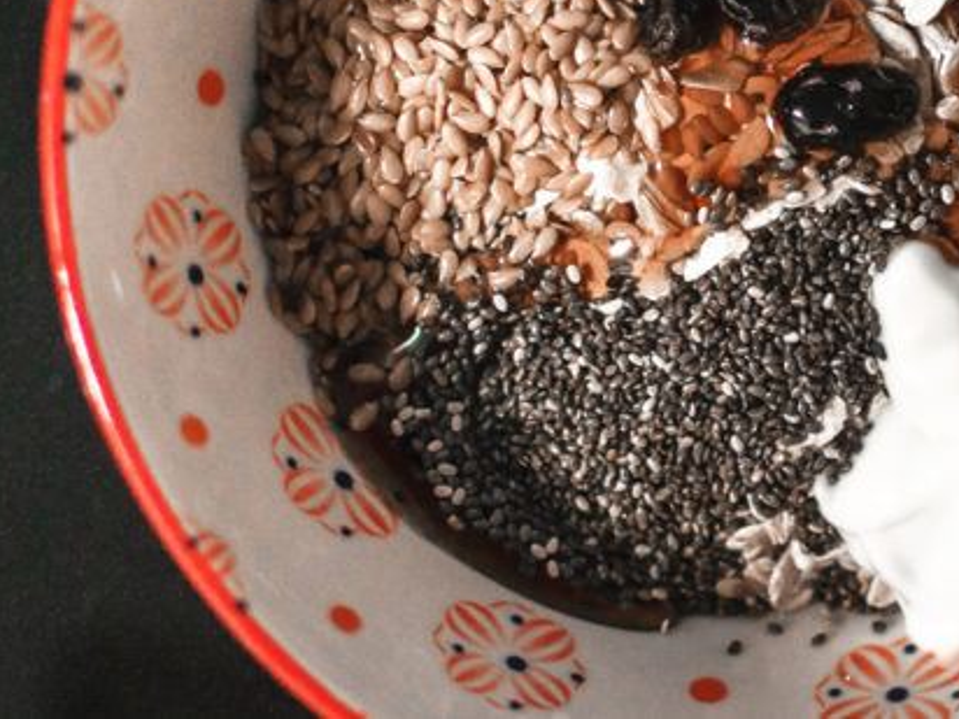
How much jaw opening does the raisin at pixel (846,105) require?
0.4 inches

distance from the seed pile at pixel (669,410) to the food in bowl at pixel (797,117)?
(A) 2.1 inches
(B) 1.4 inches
B

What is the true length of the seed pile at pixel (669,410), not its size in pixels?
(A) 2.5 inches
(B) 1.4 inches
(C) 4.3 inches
A

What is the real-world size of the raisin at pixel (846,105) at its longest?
0.6 inches

